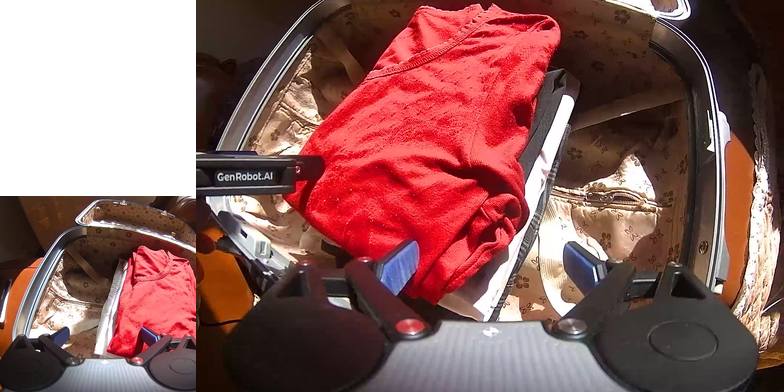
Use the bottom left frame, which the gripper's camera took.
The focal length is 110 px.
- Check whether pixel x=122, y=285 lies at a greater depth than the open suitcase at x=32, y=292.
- Yes
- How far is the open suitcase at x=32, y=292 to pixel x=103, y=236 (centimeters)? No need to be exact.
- Straight line: 22 centimeters.
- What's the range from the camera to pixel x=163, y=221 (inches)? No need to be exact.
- I'd say 17 inches.
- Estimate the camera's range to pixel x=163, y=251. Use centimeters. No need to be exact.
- Roughly 23 centimeters.
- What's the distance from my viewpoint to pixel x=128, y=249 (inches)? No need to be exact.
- It's roughly 11 inches from the lens.
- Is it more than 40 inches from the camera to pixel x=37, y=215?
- No
